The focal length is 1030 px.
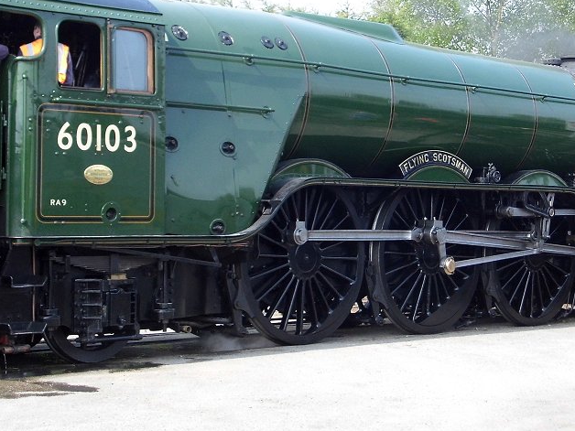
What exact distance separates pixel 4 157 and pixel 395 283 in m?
5.76

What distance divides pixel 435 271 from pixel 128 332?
4715 mm

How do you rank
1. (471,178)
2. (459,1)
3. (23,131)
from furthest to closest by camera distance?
1. (459,1)
2. (471,178)
3. (23,131)

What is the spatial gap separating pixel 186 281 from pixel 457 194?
4612mm

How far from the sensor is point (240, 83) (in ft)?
35.4

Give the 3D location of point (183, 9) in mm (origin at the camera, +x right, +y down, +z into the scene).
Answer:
(-1093, -2167, 10751)

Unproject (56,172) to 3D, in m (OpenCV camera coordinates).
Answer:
(-2.02, -0.38, 8.98)

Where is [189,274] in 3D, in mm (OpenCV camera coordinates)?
(-1010, 610, 10580)

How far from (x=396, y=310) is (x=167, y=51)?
175 inches

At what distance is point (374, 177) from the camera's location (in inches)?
500

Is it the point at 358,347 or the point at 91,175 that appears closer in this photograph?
the point at 91,175

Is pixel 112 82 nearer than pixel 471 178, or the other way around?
pixel 112 82

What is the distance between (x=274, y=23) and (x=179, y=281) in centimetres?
319

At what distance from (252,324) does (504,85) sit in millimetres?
5207

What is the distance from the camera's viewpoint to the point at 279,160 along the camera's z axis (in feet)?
37.6

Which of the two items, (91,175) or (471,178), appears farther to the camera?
(471,178)

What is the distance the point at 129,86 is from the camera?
9433mm

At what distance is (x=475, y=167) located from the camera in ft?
46.3

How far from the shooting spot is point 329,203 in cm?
1199

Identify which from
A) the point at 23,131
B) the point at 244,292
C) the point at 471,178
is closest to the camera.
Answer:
the point at 23,131

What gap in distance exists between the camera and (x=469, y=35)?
107ft

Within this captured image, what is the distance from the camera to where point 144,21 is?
9.58 meters

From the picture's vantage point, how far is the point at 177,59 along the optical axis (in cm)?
1028
